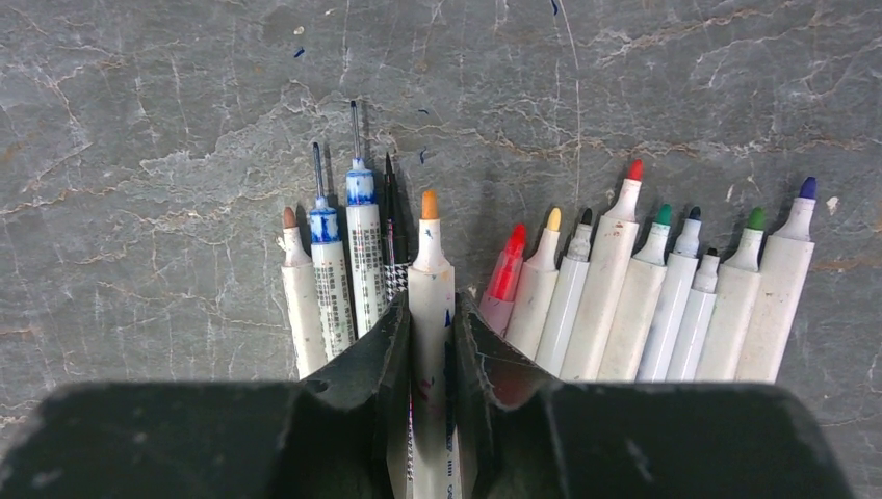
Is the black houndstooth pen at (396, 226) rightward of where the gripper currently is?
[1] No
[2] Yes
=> 1
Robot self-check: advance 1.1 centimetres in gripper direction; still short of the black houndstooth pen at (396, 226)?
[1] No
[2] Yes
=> 2
